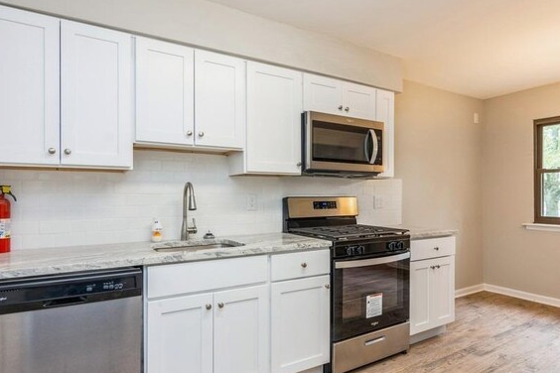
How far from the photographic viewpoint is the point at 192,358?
1.85 metres

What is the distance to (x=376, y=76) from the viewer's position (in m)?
3.04

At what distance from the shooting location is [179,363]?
1.82 metres

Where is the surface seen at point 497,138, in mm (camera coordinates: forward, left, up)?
(4408, -2687, 592)

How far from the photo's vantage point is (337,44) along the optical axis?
282 cm

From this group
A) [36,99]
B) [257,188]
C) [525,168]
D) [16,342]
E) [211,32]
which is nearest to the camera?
[16,342]

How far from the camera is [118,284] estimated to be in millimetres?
1644

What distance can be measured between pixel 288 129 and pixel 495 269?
3.53 metres

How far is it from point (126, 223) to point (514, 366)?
9.46ft

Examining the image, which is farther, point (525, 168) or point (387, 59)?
point (525, 168)

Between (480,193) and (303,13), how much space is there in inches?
135

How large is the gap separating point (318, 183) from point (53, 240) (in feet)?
6.55

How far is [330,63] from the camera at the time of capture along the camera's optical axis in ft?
9.09

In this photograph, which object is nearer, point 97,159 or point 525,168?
point 97,159

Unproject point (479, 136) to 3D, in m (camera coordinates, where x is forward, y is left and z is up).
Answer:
(4.54, -2.53, 0.63)

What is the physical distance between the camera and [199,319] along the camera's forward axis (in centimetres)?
188

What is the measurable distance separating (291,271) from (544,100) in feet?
12.1

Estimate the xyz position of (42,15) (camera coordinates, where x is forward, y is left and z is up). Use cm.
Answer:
(182, 122, 88)

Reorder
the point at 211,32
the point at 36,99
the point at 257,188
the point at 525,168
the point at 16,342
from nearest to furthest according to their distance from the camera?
the point at 16,342, the point at 36,99, the point at 211,32, the point at 257,188, the point at 525,168

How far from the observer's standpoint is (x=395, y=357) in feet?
8.75

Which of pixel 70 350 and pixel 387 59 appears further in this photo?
pixel 387 59

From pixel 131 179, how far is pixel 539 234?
429cm

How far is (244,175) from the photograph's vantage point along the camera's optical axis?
102 inches
